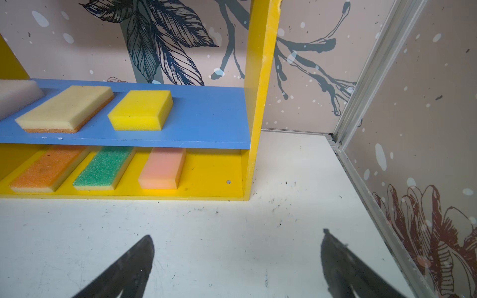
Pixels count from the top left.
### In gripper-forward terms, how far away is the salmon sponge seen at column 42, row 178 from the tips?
20.2 cm

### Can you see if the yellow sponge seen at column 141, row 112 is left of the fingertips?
yes

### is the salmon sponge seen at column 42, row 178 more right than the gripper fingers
no

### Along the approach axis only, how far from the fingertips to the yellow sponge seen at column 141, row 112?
18.5 cm

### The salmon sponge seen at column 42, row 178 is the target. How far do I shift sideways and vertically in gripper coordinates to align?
left 37.2 cm, then down 10.7 cm

